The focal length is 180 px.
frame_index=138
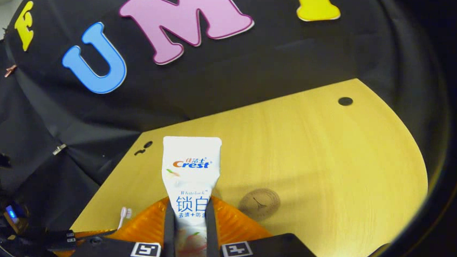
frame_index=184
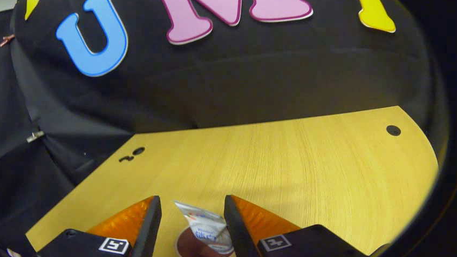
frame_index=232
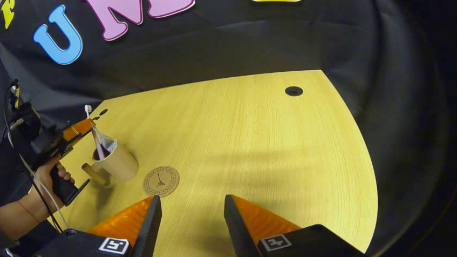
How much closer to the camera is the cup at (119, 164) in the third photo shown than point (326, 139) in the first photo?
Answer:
0.074 m.
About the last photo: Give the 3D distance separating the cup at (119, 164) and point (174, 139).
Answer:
0.158 m.
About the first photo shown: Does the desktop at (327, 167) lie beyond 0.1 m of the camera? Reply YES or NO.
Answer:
YES.
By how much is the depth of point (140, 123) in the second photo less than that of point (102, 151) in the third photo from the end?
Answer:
0.220 m.
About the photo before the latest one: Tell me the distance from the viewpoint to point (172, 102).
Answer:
0.539 m.
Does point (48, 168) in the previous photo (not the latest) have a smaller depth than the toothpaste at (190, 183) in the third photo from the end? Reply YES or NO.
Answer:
NO.
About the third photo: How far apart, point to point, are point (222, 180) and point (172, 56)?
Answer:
0.503 m.
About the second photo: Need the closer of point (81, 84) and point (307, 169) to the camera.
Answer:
Point (307, 169).
